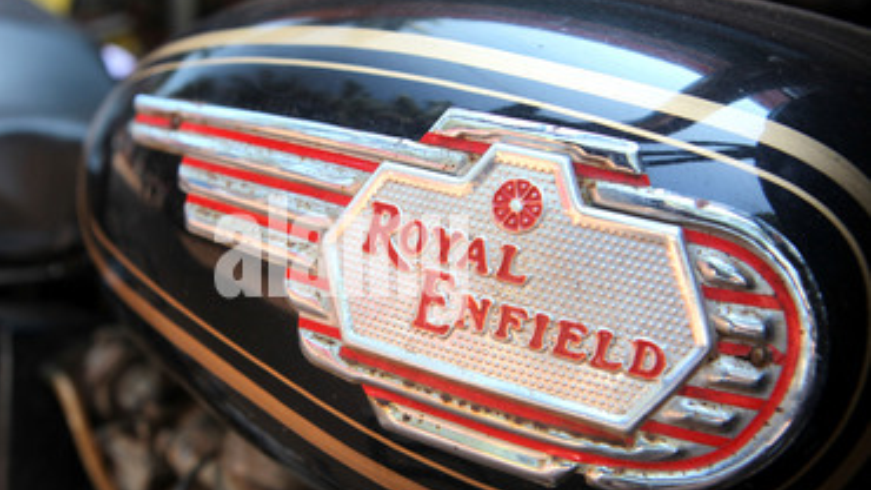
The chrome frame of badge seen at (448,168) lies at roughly 0.43 metres from the camera.
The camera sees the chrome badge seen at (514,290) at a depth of 0.42 metres.
